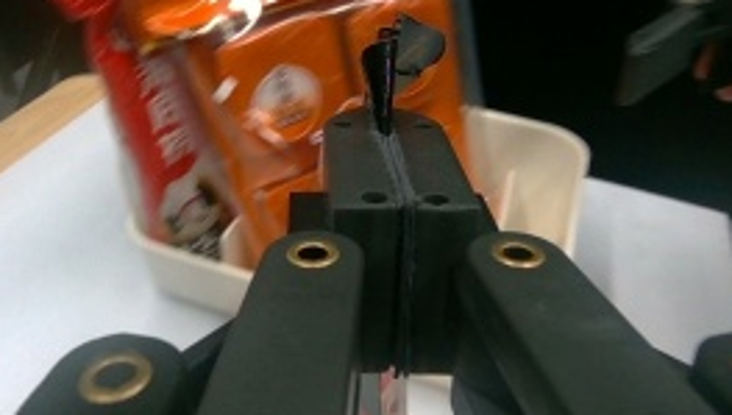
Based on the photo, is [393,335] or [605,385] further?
[393,335]

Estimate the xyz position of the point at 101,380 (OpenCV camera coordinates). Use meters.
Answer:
(-0.027, 0.017, 0.060)

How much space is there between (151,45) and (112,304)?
6.56 inches

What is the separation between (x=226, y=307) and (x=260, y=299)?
0.921 feet

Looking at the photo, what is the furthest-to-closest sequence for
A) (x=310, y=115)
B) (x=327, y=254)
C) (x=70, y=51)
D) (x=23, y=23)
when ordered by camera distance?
(x=70, y=51), (x=23, y=23), (x=310, y=115), (x=327, y=254)

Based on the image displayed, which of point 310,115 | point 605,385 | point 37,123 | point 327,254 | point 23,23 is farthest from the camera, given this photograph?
point 23,23

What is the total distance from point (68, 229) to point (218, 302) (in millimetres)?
132

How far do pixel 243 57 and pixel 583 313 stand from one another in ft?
0.767

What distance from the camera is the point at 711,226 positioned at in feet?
1.468

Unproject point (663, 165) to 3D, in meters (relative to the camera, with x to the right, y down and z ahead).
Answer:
(0.441, -0.063, 0.914)

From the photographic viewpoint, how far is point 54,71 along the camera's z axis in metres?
1.386

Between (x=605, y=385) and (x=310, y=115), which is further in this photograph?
(x=310, y=115)

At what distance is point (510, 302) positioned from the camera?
0.070m

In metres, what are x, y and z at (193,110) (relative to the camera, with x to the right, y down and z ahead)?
(-0.082, -0.046, 0.282)

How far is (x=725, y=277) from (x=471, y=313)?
401 mm

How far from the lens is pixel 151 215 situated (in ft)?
1.025

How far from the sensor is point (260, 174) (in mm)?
296

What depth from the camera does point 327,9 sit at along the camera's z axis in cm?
28.7

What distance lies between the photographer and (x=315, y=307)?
69 millimetres

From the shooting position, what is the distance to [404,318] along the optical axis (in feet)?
0.304

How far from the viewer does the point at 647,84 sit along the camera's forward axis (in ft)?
0.756

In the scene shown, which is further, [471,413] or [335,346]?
[471,413]

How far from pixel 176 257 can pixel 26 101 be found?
1.294 metres
